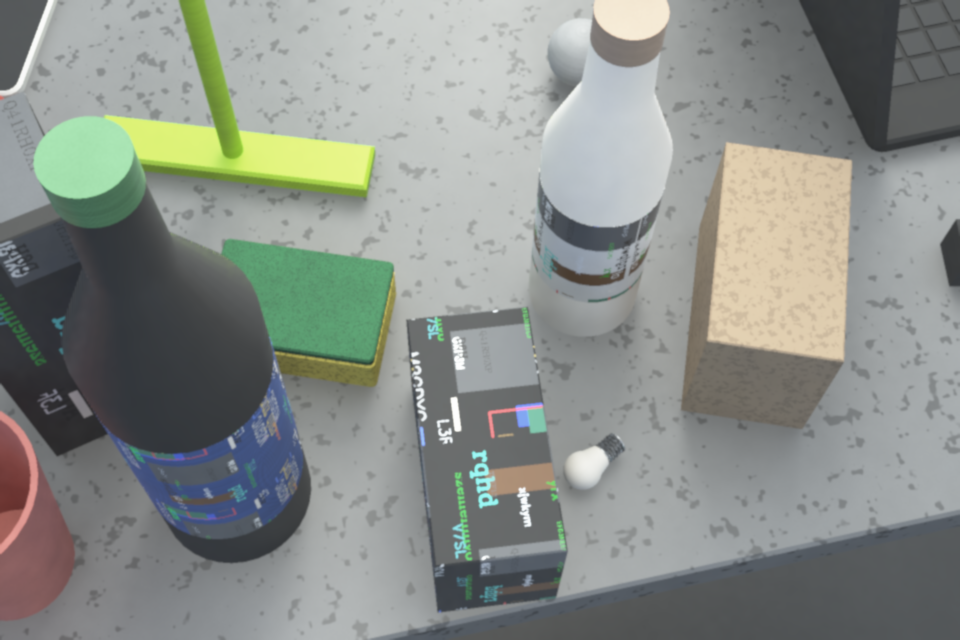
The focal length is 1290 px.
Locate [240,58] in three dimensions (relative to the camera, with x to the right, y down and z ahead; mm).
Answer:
(-146, -159, 785)

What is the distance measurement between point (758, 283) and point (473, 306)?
164mm

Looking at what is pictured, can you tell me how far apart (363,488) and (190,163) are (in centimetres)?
21.8

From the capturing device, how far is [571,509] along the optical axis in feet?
2.155

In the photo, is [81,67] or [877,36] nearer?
[877,36]

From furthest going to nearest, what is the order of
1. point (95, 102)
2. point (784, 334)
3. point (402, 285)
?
point (95, 102) → point (402, 285) → point (784, 334)

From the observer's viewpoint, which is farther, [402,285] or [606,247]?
[402,285]

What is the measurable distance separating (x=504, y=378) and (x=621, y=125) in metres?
0.131

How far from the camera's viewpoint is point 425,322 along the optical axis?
0.615m

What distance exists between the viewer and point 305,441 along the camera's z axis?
0.672m

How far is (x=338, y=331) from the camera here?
663mm

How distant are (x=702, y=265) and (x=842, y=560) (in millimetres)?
930

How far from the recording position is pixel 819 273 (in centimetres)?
62.5

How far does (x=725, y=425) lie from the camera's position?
0.679 meters

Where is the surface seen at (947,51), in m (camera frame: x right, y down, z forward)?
(0.283, -0.163, 0.779)

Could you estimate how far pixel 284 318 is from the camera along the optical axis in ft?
2.185

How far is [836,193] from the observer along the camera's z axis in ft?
2.119
